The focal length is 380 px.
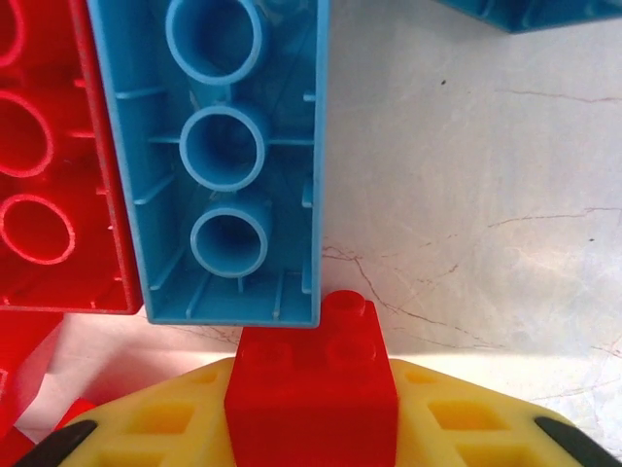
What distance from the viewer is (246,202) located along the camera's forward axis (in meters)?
0.067

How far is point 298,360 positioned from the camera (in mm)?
75

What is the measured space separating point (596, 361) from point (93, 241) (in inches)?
4.95

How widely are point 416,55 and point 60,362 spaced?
0.387 feet

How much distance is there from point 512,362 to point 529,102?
2.67 inches

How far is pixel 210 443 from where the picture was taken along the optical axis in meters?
0.060

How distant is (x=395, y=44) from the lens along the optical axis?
0.235ft

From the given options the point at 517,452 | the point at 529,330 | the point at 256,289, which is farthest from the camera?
the point at 529,330

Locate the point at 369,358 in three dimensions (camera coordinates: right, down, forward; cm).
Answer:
(1.2, 2.4, 7.5)

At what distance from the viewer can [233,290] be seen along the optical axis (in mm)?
76

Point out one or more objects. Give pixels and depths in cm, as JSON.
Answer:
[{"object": "small red brick", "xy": [311, 385], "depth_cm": 7.0}, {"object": "upturned blue brick", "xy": [223, 165], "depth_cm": 6.7}]

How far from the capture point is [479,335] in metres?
0.099

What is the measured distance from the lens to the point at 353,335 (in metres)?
0.080

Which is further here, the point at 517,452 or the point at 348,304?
the point at 348,304

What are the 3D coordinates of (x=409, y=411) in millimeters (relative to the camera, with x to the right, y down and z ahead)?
(18, 31, 67)

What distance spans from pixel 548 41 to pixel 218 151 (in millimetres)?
65

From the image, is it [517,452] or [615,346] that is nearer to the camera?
[517,452]

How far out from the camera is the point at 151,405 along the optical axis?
0.228 feet
